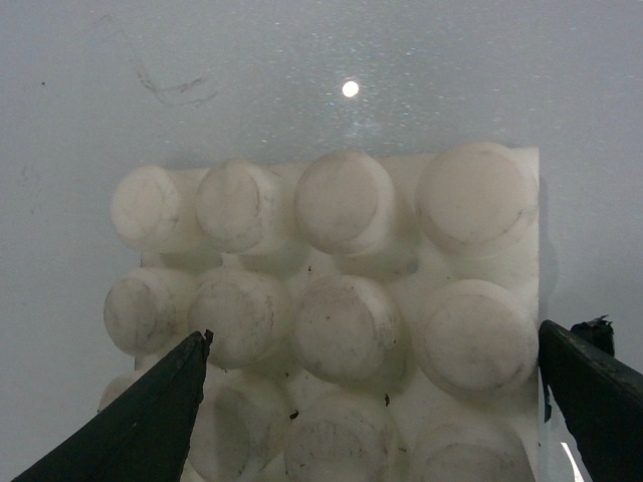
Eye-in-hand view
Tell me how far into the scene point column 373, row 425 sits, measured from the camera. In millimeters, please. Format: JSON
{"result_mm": 91}

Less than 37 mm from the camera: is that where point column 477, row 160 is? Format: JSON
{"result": false}

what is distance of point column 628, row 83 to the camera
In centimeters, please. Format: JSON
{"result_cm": 9.8}

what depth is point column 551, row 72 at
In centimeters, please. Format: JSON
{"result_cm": 10.4}

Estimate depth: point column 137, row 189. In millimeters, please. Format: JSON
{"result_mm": 114}

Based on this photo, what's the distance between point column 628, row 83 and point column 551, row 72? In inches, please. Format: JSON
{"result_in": 0.7}

